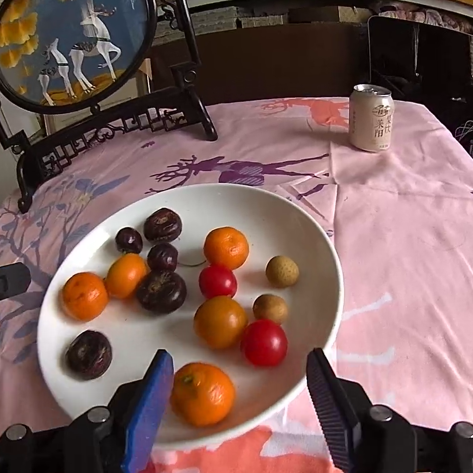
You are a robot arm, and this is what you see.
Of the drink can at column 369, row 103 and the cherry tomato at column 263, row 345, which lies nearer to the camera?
The cherry tomato is closer.
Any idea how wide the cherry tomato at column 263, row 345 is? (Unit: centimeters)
Close to 3 centimeters.
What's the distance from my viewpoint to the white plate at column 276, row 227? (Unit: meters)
That's 0.27 meters.
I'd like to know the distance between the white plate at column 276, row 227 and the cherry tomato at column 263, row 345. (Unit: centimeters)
I'd say 12 centimeters.
